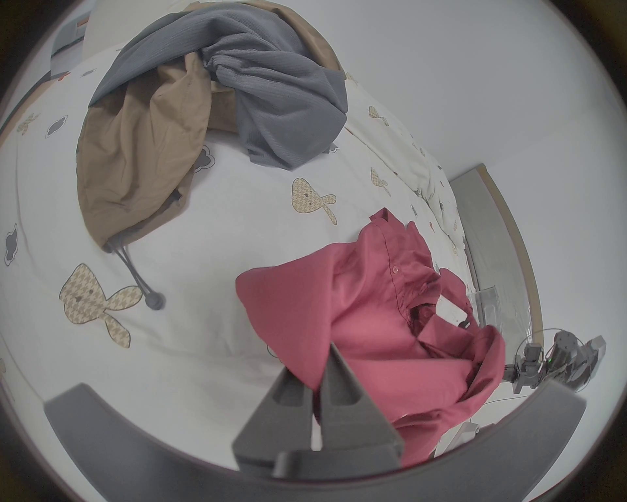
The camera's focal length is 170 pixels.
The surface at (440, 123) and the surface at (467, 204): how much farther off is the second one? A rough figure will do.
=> ~10 in
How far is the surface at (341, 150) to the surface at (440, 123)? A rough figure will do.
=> ~38 in
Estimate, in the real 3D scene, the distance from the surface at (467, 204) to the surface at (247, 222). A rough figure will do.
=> ~59 in
